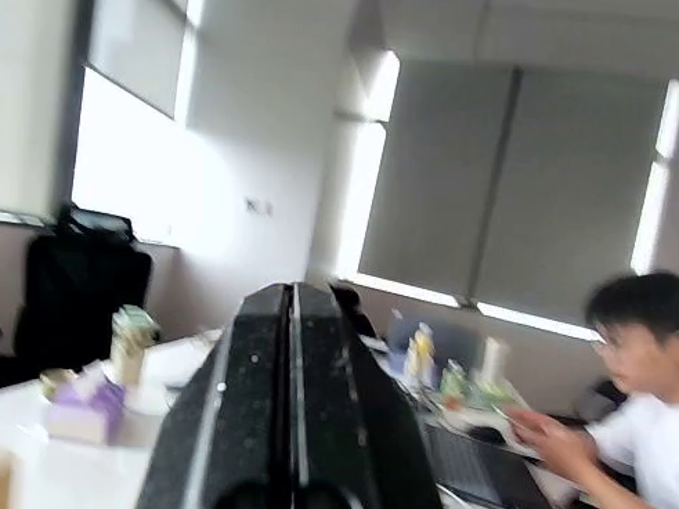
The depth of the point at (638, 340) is 82 cm.
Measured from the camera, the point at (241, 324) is 7 cm away.
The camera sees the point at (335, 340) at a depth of 7 cm.
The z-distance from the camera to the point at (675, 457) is 82 cm.
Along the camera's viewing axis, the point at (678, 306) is 82 cm out.
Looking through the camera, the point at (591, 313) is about 89 cm away.
